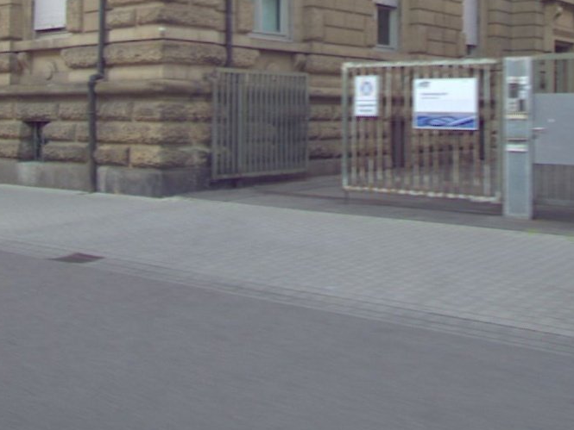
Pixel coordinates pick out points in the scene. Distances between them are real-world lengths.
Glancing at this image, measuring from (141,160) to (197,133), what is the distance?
3.64ft

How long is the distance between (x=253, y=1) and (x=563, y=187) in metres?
7.45

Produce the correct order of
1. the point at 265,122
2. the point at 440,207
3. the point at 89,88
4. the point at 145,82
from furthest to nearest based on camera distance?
the point at 265,122, the point at 89,88, the point at 145,82, the point at 440,207

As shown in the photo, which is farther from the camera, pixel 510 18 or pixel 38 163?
pixel 510 18

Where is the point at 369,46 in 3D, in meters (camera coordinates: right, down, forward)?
(1.87, -3.74, 19.43)

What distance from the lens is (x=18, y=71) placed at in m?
17.5

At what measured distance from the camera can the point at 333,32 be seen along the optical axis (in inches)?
723

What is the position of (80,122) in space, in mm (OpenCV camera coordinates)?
(-3868, -1673, 15941)

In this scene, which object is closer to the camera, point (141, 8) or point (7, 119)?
point (141, 8)

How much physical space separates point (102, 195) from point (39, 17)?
4.69 meters

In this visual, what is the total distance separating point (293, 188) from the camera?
52.5 feet

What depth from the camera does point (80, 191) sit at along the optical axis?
52.3 feet

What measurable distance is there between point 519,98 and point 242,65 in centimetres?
615

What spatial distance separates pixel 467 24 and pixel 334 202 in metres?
12.4

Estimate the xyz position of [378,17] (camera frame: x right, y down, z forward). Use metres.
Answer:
(2.25, -4.70, 20.81)

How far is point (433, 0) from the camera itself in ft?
70.8

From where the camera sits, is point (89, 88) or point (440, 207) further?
point (89, 88)

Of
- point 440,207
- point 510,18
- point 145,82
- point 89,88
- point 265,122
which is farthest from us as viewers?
point 510,18

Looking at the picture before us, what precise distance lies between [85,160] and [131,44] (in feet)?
7.97

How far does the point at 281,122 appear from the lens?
16.8 meters

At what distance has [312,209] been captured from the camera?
12936 millimetres

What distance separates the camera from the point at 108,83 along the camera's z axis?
15260 mm

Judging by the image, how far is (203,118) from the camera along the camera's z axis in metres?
15.0
